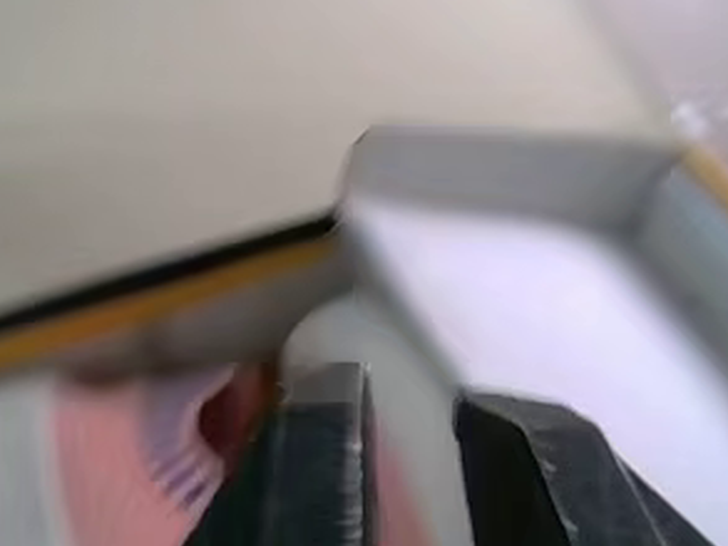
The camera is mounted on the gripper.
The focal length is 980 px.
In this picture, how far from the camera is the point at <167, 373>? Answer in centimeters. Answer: The camera is 27.0 cm from the point at <167, 373>.
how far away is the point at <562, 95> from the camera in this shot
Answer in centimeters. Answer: 40.3 cm, roughly.
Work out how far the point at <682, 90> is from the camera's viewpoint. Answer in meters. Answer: About 0.415 m.
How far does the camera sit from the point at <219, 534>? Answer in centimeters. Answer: Looks like 7.2 cm.
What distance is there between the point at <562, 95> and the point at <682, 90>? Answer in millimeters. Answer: ~53 mm
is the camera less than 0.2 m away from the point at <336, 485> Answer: Yep
